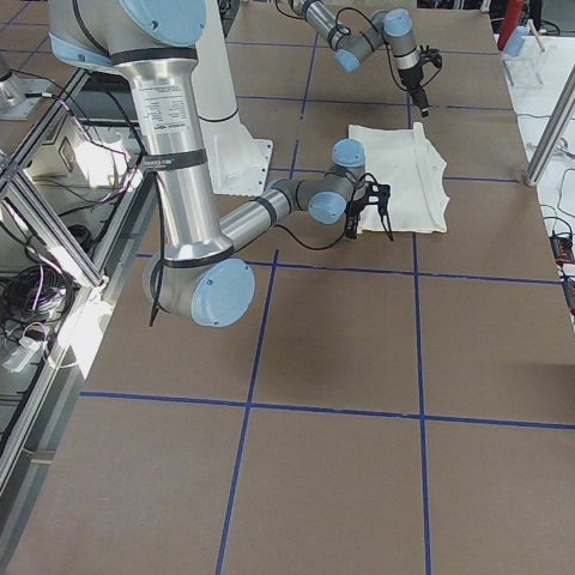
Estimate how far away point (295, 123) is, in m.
1.62
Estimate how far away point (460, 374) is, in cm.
106.3
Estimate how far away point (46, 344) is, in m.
1.86
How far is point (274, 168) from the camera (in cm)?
147.8
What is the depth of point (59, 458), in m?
0.95
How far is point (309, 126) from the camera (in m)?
1.62
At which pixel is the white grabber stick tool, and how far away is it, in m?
(562, 146), 1.666 m
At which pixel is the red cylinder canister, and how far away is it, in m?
(512, 17), 2.006 m
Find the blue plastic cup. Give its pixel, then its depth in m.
(513, 47), 1.969 m
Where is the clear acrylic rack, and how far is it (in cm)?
(526, 70), 197.5 cm
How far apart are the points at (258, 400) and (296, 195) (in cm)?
48.4
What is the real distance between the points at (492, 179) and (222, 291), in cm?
109.0
